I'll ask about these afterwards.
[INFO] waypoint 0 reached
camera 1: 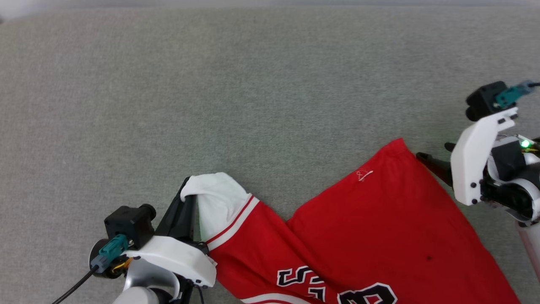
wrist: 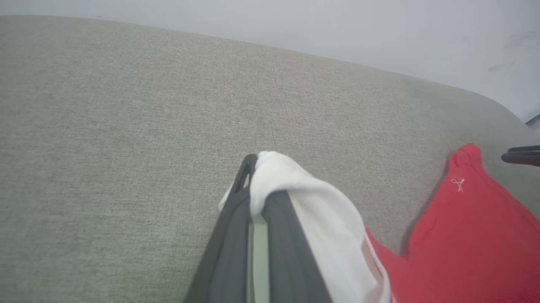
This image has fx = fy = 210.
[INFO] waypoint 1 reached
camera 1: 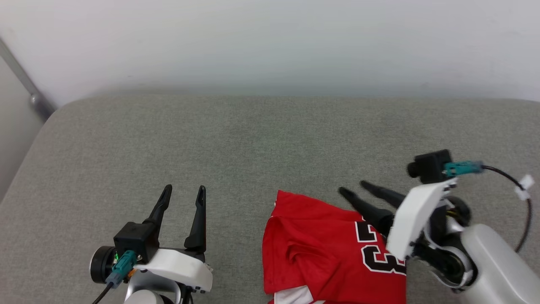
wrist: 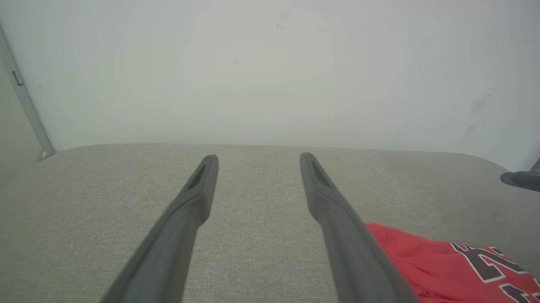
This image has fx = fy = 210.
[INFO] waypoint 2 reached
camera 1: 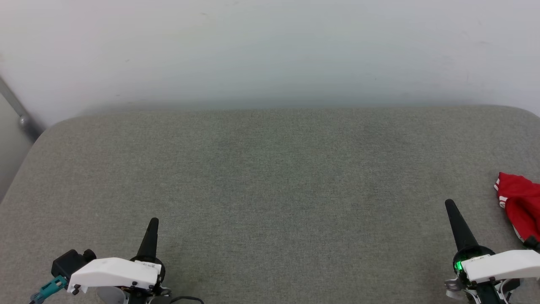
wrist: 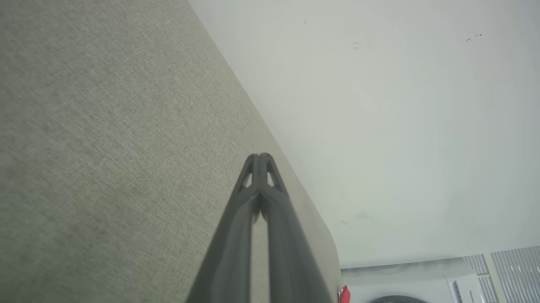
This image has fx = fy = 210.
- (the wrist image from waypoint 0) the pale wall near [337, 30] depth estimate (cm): 50.5
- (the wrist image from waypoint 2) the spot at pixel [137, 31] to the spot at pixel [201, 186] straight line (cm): 17.3
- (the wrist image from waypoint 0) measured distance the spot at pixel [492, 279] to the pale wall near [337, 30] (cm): 52.6
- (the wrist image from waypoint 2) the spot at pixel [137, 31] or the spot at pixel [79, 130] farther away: spot at pixel [137, 31]
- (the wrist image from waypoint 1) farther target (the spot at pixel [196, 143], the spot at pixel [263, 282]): spot at pixel [196, 143]
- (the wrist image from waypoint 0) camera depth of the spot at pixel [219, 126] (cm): 20.3
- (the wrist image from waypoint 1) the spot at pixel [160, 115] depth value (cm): 59.6
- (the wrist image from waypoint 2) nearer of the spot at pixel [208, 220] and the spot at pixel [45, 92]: spot at pixel [45, 92]
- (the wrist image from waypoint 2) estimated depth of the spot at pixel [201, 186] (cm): 21.7
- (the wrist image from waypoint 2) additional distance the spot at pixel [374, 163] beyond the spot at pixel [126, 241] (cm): 59.7
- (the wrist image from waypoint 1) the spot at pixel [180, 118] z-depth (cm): 60.6
